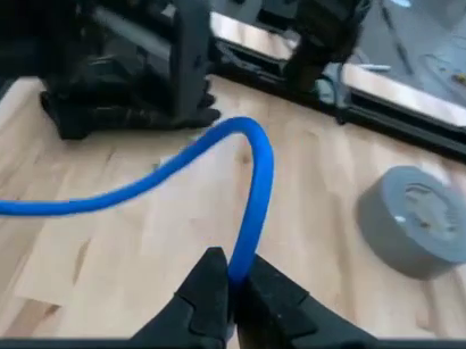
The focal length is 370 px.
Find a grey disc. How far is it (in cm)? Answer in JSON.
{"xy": [417, 225], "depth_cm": 41.2}
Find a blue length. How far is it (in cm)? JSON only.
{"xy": [248, 238], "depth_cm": 9.0}
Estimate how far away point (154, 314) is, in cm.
31.8
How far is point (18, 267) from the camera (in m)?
0.306
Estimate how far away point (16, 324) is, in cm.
28.1
